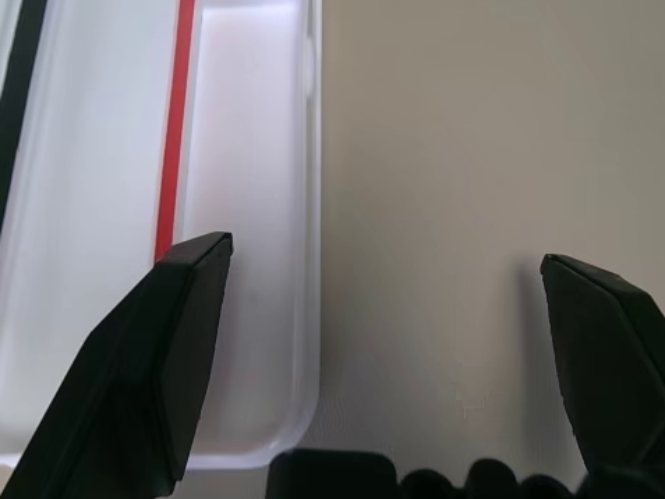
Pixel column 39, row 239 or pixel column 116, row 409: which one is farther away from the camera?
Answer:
pixel column 39, row 239
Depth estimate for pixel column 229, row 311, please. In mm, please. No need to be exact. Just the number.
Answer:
138
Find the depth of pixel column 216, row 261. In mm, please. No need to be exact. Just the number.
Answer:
114
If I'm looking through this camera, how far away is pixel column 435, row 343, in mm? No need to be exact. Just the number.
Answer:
132
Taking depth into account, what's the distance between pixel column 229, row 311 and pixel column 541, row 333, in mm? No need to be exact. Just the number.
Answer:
76
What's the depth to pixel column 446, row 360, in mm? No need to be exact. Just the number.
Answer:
131
